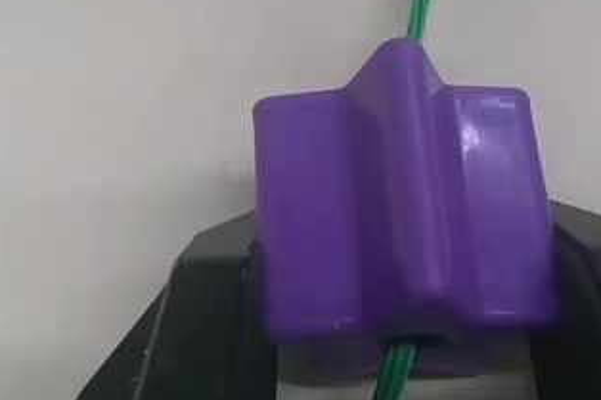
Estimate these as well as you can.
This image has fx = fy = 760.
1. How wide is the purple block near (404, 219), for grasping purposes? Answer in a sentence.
Width-wise, the purple block near (404, 219) comes in at 3.1 centimeters.
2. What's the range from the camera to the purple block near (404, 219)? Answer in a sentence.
The purple block near (404, 219) lies at roughly 7.4 centimeters from the camera.
